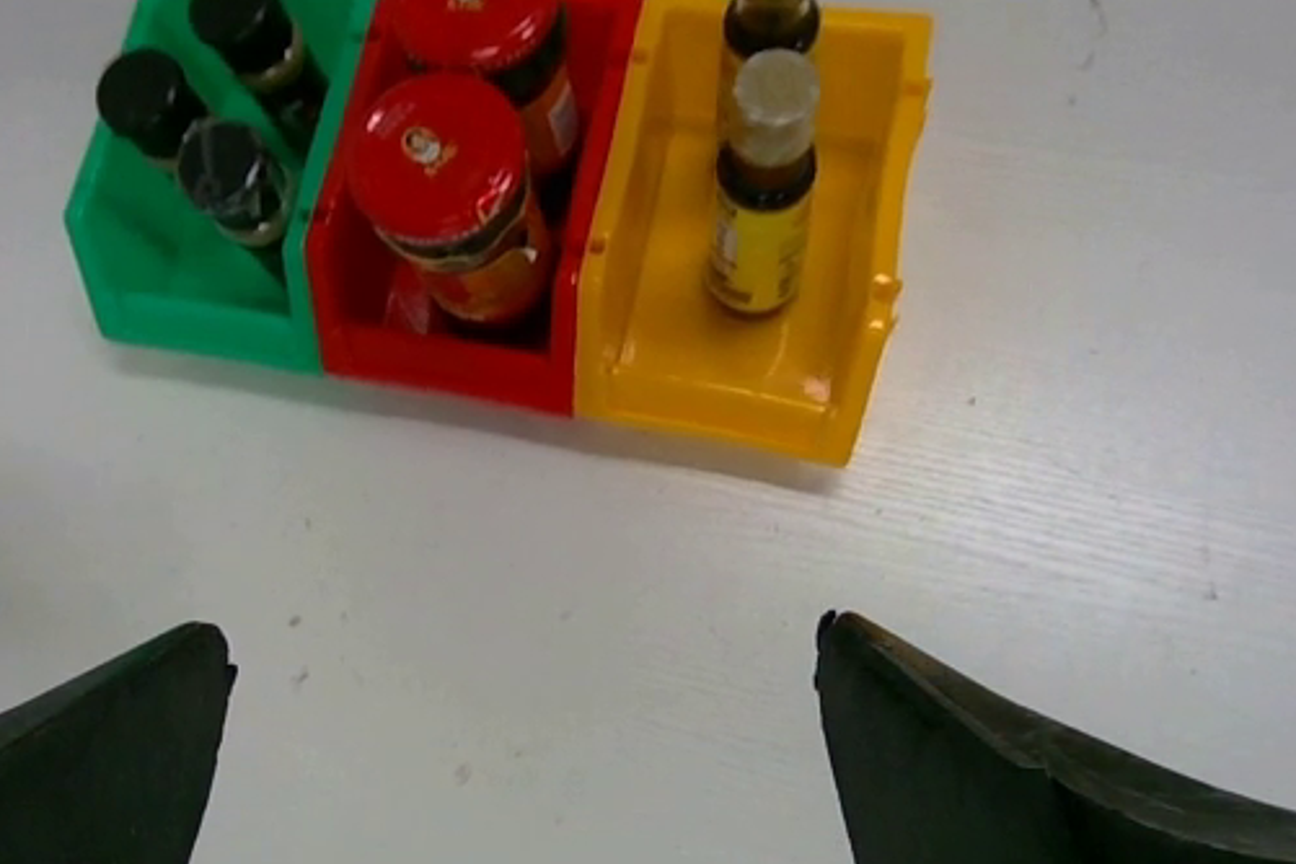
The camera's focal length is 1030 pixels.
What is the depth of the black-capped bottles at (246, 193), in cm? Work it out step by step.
True span ≈ 3.4 cm
Opposite edges: (218, 223), (275, 163)
Span in the image = √((275 - 218)² + (223 - 163)²) = 83 px
Depth = focal length · true span / span in the image = 1030 · 3.4 / 83 = 42.2 cm
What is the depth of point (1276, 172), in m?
0.444
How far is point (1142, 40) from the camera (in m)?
0.468
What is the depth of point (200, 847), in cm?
46.7
